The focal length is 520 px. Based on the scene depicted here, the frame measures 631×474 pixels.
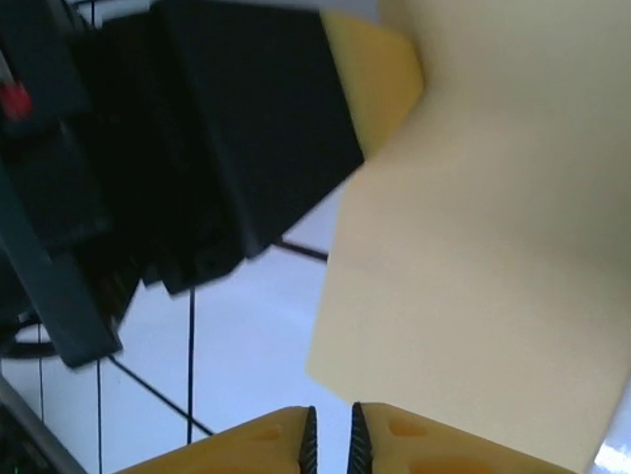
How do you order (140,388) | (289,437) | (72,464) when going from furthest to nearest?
(72,464) > (140,388) > (289,437)

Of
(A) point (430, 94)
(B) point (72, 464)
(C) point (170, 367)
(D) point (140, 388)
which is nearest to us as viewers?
(A) point (430, 94)

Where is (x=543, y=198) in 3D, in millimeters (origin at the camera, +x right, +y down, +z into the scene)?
(57, -10, 127)

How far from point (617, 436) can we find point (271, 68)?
0.384ft

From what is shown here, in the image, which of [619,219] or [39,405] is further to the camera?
[39,405]

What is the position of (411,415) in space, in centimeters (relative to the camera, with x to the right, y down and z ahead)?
(1.6, 2.9, 8.3)

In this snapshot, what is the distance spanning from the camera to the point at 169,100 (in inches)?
4.42

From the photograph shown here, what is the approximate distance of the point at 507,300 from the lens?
5.34 inches

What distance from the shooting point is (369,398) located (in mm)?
172

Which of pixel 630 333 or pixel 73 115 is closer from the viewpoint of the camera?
pixel 73 115

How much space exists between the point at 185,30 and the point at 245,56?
0.043 feet

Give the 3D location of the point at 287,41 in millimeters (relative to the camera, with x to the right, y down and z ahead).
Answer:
(-6, -42, 112)

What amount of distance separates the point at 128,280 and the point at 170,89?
42 mm

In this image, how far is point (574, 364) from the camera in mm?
125

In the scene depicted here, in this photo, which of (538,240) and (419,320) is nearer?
(538,240)

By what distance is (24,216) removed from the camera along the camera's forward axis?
85mm

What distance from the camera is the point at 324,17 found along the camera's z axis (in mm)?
113

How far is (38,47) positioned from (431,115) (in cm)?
9.9

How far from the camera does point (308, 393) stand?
0.632 ft

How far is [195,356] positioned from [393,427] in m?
0.180

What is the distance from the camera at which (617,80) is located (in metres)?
0.113

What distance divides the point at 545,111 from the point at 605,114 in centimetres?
1.4

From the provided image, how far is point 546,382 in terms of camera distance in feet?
0.429
